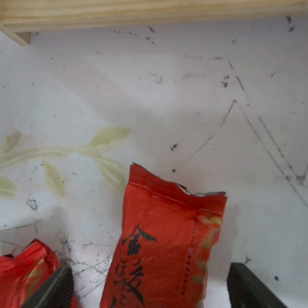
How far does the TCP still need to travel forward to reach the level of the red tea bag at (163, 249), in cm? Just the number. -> 1.1
